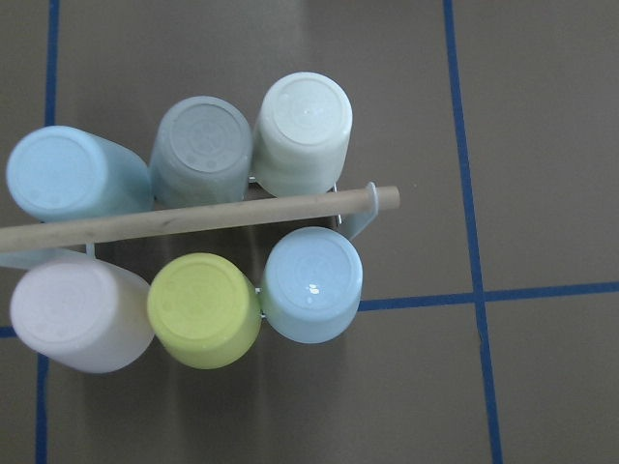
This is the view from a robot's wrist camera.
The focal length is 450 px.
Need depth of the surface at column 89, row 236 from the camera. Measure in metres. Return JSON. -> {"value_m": 0.241}
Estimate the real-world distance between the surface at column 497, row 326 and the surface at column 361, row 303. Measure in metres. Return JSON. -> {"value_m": 0.131}
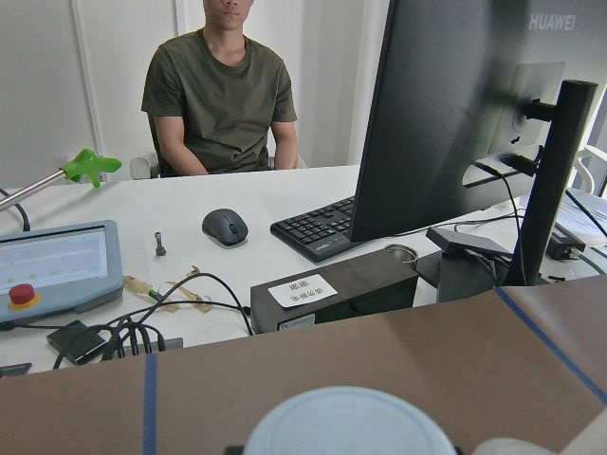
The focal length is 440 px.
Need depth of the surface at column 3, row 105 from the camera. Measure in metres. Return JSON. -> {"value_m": 1.912}
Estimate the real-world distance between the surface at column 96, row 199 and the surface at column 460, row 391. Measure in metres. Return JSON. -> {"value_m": 0.814}
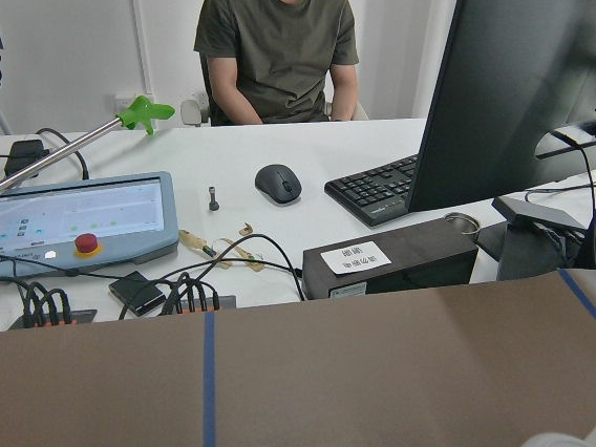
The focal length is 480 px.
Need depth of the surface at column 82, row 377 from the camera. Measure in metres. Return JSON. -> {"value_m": 0.431}
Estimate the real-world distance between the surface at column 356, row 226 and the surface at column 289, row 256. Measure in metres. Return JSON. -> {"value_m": 0.138}
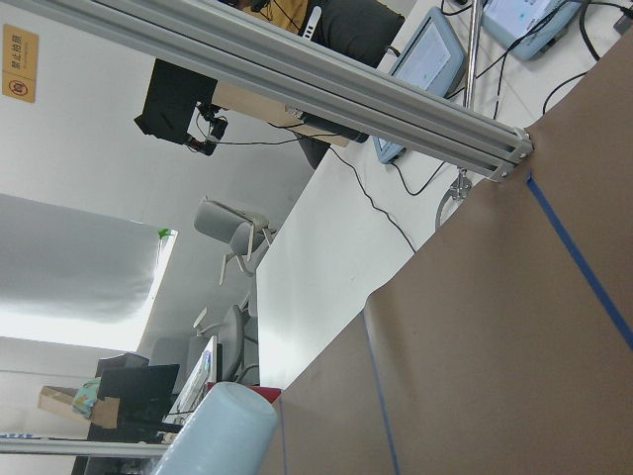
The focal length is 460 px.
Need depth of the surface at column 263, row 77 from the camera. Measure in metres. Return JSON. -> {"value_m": 0.449}
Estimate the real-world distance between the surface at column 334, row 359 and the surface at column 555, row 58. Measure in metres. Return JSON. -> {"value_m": 0.646}
